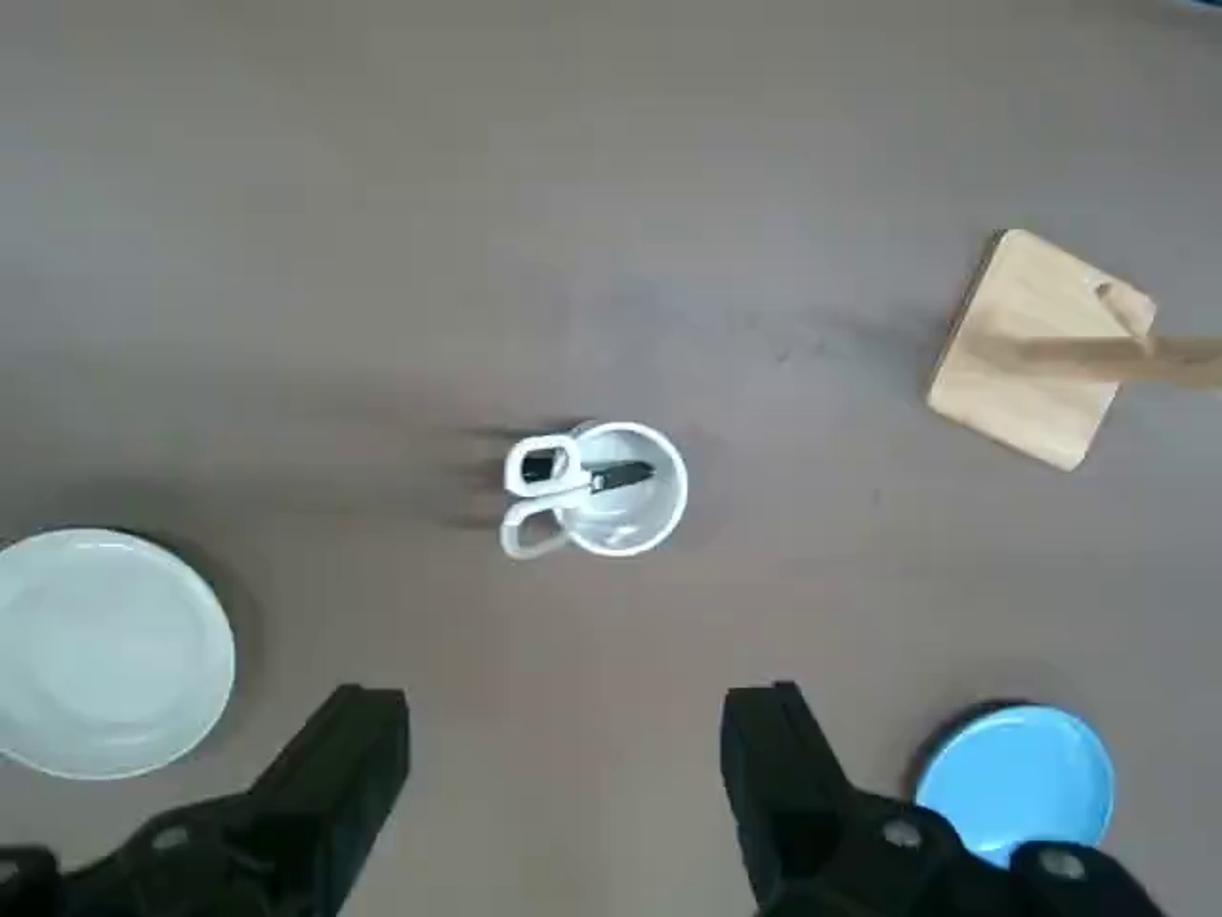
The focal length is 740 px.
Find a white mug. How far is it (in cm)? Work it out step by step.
Location: (631, 520)
Opposite edges: (592, 423), (594, 552)
Size in the image = √((594 - 592)² + (552 - 423)²) = 129 px
Real size ≈ 9.3 cm
Distance from the camera = focal length · real size / size in the image = 740 · 9.3 / 129 = 53.3 cm
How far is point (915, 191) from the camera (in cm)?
59.5
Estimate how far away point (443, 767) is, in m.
0.622
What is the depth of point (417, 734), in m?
0.614
